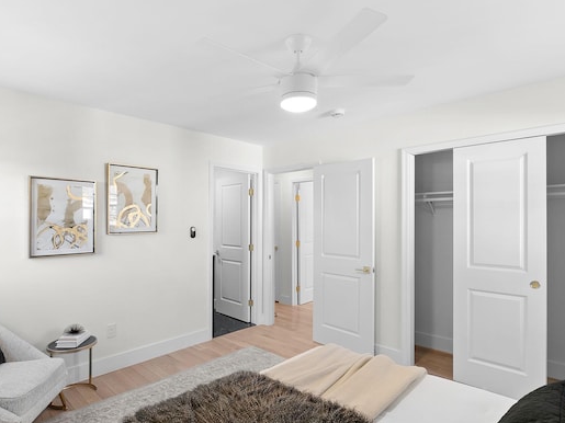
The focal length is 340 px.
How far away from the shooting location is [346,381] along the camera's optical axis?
6.13 feet

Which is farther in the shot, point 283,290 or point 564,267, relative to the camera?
point 283,290

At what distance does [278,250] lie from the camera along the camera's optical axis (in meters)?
5.85

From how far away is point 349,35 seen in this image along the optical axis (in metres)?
1.53

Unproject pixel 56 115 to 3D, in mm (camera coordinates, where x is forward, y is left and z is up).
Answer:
(2809, 1951, 829)

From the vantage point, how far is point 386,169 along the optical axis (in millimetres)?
3579

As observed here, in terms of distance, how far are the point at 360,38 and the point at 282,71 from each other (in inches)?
33.8

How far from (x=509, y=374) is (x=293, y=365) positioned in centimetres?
196

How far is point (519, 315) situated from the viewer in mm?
2875

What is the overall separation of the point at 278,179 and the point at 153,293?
9.74 ft

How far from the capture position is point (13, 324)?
258 cm

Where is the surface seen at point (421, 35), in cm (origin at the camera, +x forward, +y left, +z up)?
(197, -77, 99)

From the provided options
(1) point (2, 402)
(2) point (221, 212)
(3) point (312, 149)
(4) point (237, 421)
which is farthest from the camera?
(2) point (221, 212)

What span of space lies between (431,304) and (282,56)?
327 centimetres

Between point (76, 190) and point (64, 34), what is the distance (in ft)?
4.86

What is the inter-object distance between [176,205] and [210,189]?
507 mm

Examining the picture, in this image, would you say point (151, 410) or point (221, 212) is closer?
point (151, 410)

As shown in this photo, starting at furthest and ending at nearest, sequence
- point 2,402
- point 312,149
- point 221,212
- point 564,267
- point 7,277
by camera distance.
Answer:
point 221,212 > point 312,149 > point 564,267 > point 7,277 > point 2,402

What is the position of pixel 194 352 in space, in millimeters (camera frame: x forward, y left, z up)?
(3705, 963, -1532)

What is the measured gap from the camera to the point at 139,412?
148 centimetres

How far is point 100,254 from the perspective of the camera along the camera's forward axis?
3.11m

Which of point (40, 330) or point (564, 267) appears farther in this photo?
point (564, 267)

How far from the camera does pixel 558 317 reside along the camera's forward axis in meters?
3.31
